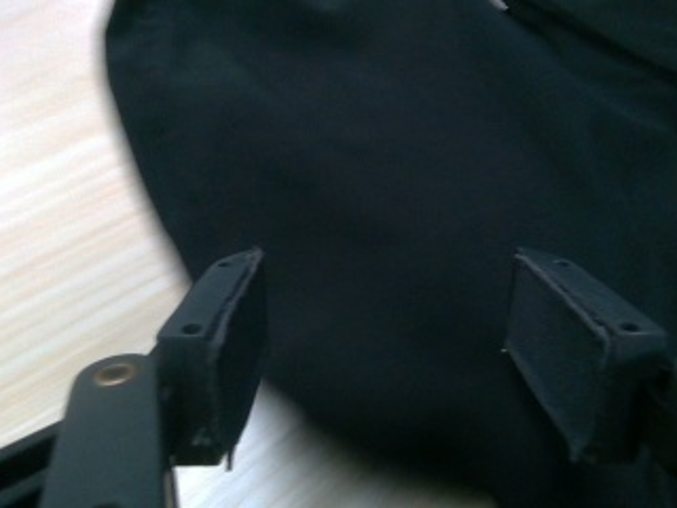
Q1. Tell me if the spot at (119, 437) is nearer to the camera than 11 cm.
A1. yes

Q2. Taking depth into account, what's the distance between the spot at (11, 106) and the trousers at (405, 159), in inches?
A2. approx. 7.4 in

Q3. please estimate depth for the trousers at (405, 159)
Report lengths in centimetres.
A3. approx. 18.8 cm

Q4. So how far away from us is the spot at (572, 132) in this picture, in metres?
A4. approx. 0.189 m

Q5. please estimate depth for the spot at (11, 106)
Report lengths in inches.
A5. approx. 8.6 in

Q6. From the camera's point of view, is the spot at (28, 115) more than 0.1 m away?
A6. yes

